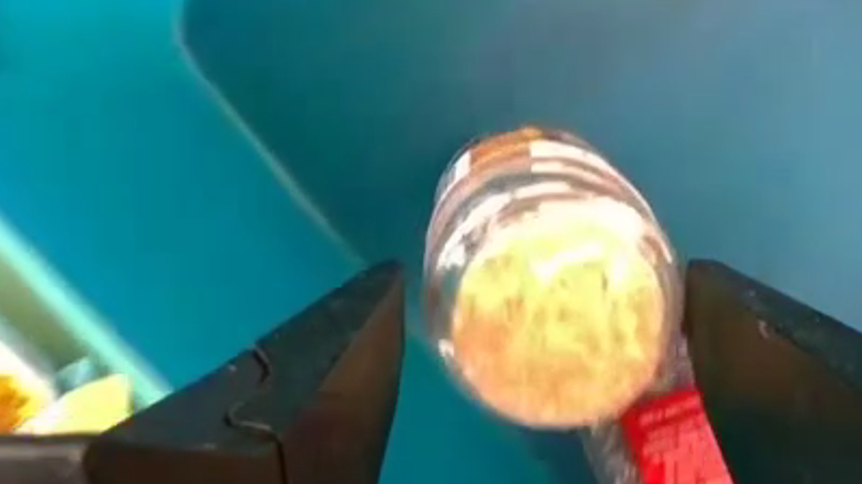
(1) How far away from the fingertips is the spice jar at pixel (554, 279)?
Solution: 17 millimetres
